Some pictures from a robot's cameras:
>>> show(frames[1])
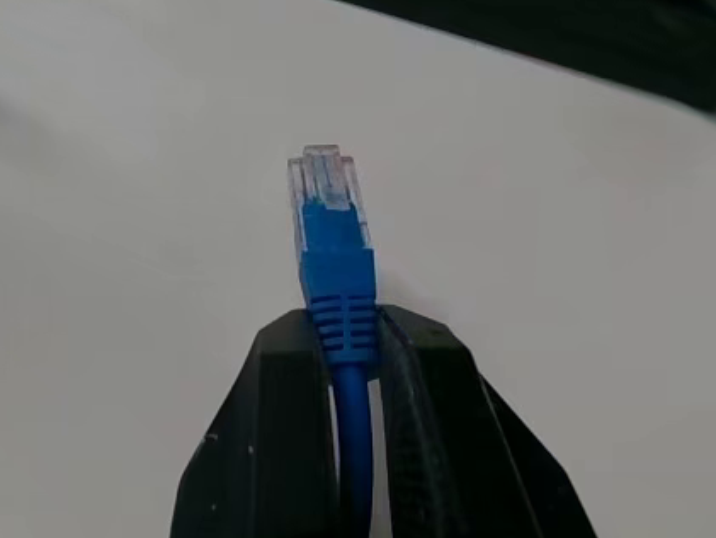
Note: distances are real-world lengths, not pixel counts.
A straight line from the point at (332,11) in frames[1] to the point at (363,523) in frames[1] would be eighteen centimetres long.
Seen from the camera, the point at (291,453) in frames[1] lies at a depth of seven centimetres.
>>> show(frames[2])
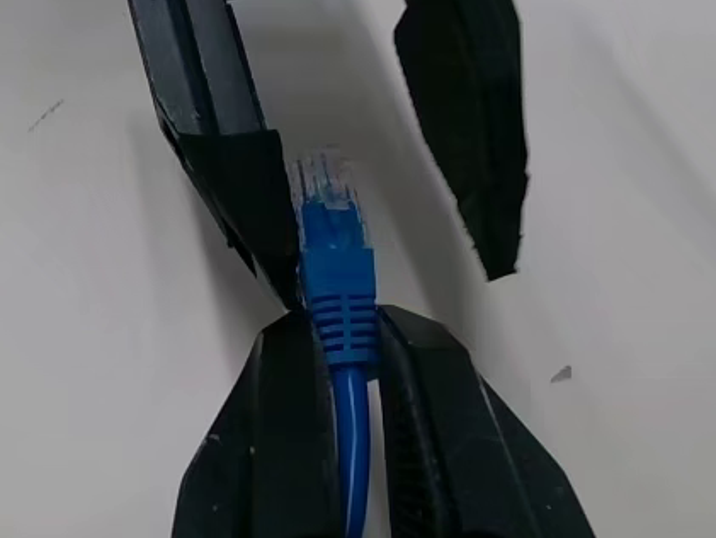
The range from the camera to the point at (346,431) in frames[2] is nine centimetres.
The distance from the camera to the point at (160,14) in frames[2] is eleven centimetres.
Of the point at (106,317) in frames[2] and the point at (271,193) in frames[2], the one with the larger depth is the point at (106,317) in frames[2].
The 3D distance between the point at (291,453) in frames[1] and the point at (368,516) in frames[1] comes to two centimetres.
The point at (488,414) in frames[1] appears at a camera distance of seven centimetres.
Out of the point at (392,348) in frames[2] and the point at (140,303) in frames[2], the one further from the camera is the point at (140,303) in frames[2].
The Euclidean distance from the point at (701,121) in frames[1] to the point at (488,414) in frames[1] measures seventeen centimetres.
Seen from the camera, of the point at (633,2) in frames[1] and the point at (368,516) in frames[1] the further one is the point at (633,2) in frames[1].
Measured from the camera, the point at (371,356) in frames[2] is ten centimetres away.
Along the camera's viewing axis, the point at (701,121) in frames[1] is twenty-one centimetres out.
